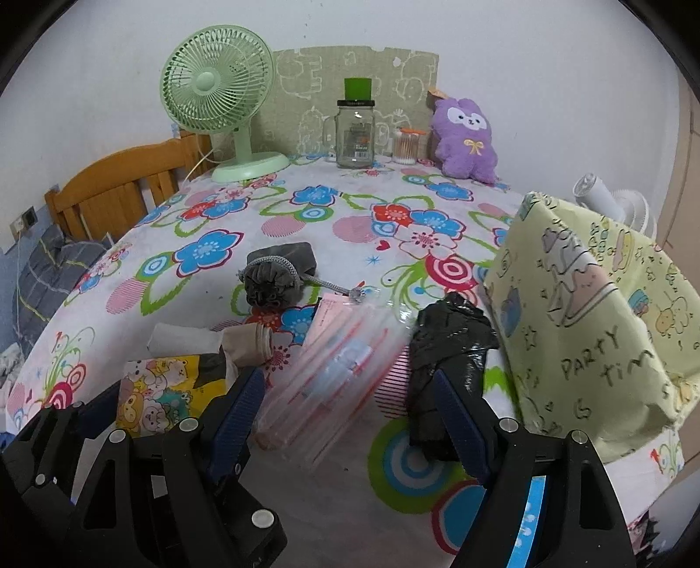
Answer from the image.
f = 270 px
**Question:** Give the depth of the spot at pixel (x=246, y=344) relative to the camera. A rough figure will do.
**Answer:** 0.16m

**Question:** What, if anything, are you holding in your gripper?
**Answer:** I'm not holding anything in my gripper.

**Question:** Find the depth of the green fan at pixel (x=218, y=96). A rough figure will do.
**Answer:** 0.31m

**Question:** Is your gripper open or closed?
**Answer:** My gripper is open.

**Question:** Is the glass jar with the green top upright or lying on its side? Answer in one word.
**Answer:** Upright

